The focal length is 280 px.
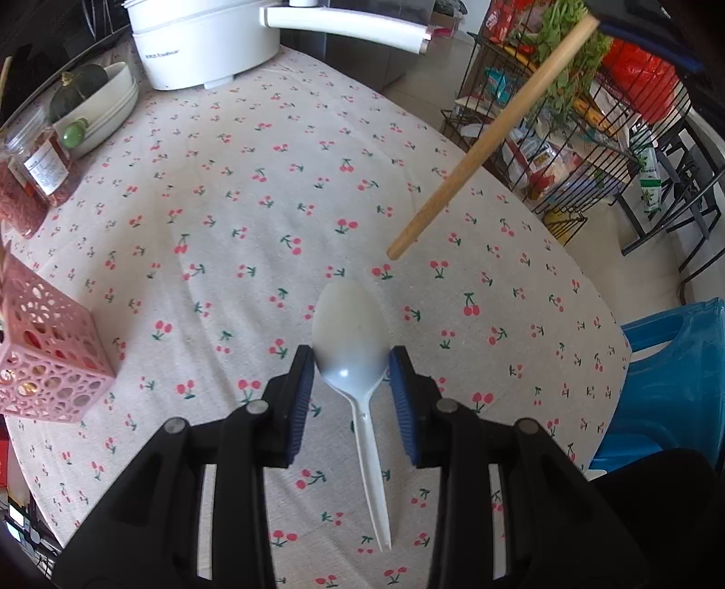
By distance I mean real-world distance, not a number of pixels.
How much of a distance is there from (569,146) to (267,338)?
0.438 meters

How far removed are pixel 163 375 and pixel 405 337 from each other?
15.9cm

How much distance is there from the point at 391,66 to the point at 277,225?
0.876 metres

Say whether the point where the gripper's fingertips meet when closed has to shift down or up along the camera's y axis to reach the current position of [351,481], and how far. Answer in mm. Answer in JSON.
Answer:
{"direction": "down", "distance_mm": 78}

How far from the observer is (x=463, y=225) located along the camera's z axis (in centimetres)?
21.1

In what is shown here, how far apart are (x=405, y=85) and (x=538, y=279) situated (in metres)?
1.044

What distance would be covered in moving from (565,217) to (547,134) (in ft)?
0.892

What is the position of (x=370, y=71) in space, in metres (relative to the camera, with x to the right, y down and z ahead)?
(0.056, -0.601, 0.616)

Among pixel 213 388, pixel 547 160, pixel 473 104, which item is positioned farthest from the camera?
pixel 473 104

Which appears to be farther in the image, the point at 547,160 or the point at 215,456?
the point at 547,160

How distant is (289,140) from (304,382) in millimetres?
228

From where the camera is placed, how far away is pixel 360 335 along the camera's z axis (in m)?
0.115

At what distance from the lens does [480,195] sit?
22.6 centimetres

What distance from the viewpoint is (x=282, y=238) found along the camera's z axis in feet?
0.630

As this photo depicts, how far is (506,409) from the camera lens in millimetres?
151

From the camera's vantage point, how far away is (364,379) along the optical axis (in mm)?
110

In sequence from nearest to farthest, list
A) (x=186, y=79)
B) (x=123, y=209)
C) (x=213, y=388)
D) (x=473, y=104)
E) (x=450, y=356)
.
(x=213, y=388) → (x=450, y=356) → (x=123, y=209) → (x=186, y=79) → (x=473, y=104)

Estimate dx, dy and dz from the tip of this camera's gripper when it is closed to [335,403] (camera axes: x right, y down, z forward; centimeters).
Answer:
(-0.8, 3.4, 2.0)

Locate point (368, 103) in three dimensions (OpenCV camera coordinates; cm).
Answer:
(2.1, -21.3, 27.8)

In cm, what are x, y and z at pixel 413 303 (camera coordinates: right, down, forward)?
(4.2, 1.2, 18.1)

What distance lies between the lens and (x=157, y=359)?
0.479 ft

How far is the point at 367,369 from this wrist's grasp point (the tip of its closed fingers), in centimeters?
2.2

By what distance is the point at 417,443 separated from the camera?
0.066m

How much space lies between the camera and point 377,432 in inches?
5.70

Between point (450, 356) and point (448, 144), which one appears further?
point (448, 144)

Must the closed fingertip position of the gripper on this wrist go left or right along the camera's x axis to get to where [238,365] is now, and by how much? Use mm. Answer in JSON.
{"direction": "left", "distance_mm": 67}

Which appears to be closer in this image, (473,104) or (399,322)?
(399,322)
